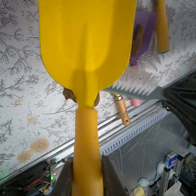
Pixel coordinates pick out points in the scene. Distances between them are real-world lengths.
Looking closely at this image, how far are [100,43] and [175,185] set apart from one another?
1114 mm

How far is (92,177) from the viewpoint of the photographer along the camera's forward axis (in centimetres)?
6.9

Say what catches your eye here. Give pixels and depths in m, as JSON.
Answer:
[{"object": "hand trowel", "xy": [85, 42], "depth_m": 0.086}]

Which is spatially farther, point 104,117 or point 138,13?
point 104,117

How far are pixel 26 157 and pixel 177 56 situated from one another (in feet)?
1.654

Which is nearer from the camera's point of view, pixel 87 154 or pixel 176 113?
pixel 87 154

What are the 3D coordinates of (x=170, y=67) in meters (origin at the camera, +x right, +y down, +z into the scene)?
(0.228, -0.092, 0.380)

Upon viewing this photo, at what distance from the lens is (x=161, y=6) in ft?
0.859

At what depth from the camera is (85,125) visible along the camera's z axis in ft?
0.254

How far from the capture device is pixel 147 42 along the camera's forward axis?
0.918 ft

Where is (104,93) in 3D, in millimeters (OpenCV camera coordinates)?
(15, -12, 286)

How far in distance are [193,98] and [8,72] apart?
0.898 feet

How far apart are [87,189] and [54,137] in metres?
0.218

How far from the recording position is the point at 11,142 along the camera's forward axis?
0.693 ft

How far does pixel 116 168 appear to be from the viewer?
0.435 meters

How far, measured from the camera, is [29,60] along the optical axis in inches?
7.08

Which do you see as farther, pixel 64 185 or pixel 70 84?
pixel 70 84

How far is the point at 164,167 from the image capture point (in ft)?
2.186
